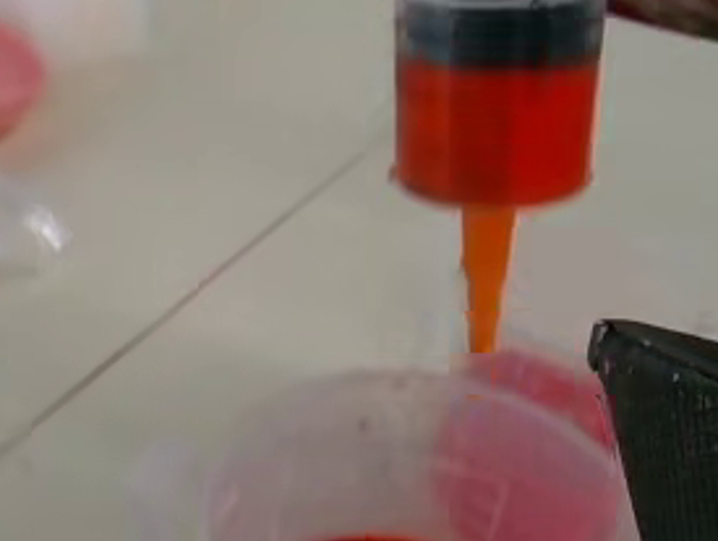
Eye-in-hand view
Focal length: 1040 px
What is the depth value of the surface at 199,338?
40.6 centimeters

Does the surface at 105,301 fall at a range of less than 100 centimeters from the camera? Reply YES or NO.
YES

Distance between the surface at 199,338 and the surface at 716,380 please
33.4 centimeters

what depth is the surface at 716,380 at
8.5 centimeters

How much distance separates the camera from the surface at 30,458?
34.2 centimeters

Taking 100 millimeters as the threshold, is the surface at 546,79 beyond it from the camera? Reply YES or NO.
YES

